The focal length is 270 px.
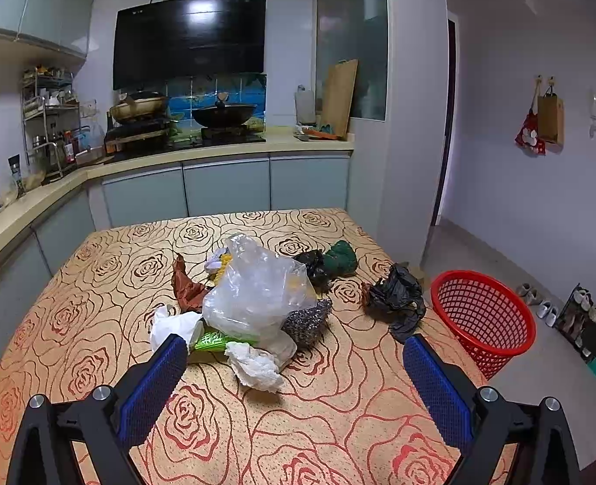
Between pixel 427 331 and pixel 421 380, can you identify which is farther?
pixel 427 331

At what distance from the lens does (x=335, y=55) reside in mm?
1179

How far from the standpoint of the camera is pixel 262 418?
0.659ft

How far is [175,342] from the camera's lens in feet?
0.31

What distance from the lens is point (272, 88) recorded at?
143.4cm

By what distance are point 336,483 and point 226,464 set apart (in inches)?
3.61

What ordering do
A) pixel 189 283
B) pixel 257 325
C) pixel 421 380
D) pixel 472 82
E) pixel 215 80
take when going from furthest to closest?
pixel 472 82 > pixel 215 80 > pixel 189 283 > pixel 257 325 > pixel 421 380

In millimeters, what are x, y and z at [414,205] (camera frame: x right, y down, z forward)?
(515, -170, 1102)

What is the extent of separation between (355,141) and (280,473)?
1.21 m

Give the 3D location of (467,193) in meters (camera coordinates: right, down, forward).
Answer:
(1.505, -0.465, 2.023)

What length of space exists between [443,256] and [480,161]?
896 millimetres

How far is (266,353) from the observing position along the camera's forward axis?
0.23 m

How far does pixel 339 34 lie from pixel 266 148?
0.79 m

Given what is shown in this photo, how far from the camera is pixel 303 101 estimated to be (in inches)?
58.06

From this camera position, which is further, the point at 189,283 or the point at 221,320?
the point at 189,283

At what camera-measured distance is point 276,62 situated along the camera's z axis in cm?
136.2

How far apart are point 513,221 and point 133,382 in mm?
2325

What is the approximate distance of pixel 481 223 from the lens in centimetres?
191.5

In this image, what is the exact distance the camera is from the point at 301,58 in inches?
54.70

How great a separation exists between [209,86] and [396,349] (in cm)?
159.4

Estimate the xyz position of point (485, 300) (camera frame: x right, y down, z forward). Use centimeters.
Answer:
(36.8, 10.6, 42.2)

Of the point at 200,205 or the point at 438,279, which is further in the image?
the point at 200,205

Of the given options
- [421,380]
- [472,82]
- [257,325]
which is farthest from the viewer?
[472,82]
